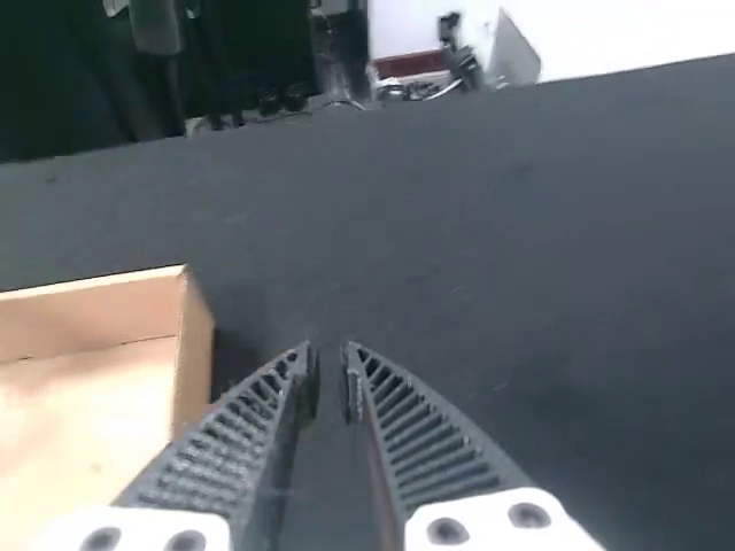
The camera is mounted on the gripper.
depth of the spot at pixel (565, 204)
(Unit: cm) 31.0 centimetres from the camera.
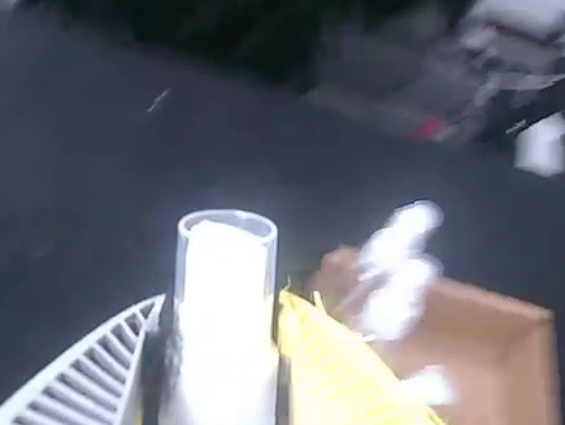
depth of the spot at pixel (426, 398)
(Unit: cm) 42.7 centimetres from the camera.
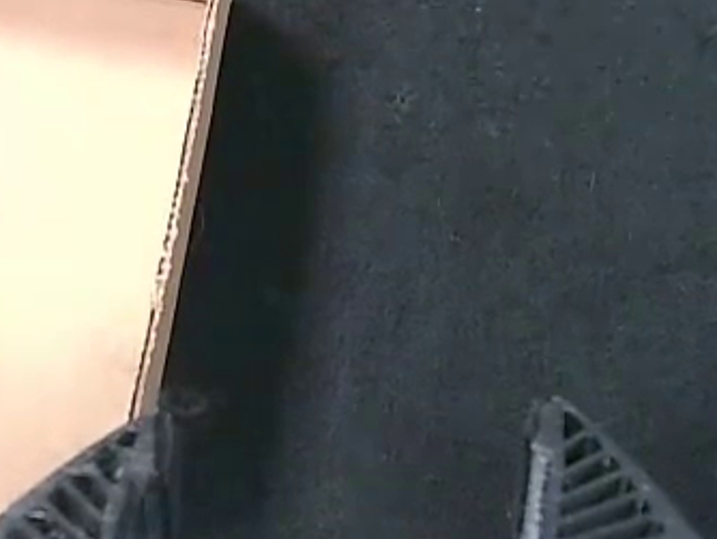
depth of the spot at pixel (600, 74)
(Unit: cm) 25.7 centimetres from the camera.
